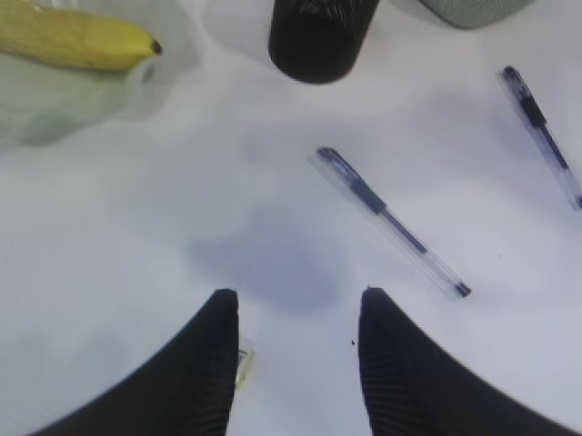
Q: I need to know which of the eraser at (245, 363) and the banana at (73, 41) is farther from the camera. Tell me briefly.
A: The banana is farther.
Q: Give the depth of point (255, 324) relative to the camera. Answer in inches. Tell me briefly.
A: Maybe 11.2 inches.
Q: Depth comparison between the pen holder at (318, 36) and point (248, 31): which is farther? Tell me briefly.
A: I think point (248, 31).
